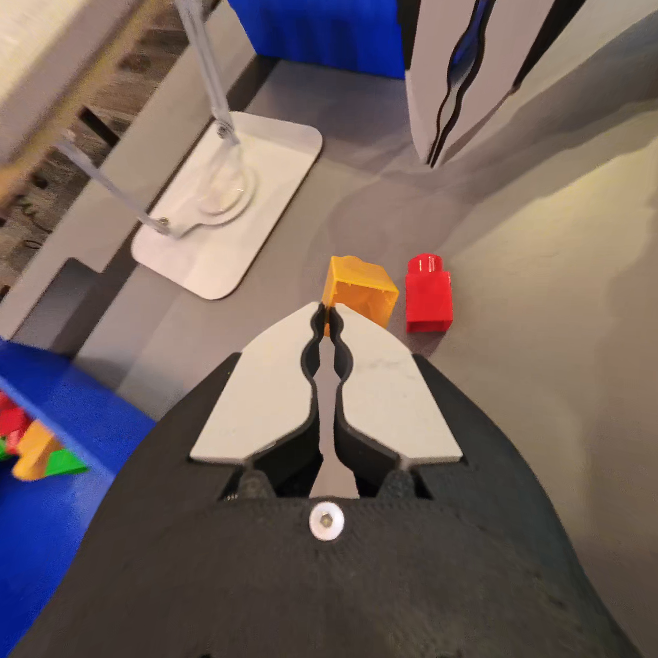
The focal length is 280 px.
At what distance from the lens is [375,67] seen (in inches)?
12.00

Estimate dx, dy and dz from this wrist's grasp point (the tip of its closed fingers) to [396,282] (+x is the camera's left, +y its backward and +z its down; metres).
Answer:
(-0.059, -0.099, -0.031)

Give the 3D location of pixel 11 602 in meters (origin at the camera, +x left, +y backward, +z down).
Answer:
(0.275, -0.239, 0.237)

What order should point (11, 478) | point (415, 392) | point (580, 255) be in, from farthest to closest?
point (11, 478), point (580, 255), point (415, 392)

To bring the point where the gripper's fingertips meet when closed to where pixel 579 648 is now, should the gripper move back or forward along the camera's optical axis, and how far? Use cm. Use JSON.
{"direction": "back", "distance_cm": 10.6}

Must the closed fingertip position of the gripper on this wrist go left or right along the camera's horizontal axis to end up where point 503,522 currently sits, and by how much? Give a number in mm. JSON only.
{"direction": "right", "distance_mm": 33}

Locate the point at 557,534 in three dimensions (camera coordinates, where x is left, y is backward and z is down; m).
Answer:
(-0.042, -0.051, 0.038)

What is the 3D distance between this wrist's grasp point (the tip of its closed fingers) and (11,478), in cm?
39.4

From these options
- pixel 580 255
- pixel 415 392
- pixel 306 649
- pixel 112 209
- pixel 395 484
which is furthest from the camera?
pixel 112 209

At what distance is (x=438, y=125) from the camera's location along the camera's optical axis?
176mm

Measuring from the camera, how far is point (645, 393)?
178mm

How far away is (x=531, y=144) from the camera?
0.801 ft

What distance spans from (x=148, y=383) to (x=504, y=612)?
1.038 ft

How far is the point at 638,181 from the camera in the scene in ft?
0.699

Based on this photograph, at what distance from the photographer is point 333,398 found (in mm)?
228

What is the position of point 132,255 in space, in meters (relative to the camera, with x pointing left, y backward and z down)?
(0.234, -0.329, -0.088)

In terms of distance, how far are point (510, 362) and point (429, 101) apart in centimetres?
18.1

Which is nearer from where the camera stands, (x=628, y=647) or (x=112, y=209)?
(x=628, y=647)

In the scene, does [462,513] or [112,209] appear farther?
[112,209]

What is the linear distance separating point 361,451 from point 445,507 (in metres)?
0.022

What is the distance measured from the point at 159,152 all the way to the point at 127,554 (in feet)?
1.558

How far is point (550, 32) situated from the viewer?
0.136 m

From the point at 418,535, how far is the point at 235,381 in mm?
60

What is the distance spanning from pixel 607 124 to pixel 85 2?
0.367 metres

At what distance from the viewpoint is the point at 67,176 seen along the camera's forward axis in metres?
1.805

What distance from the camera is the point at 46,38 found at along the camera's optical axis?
0.440 feet

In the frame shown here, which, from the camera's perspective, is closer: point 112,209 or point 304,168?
point 304,168
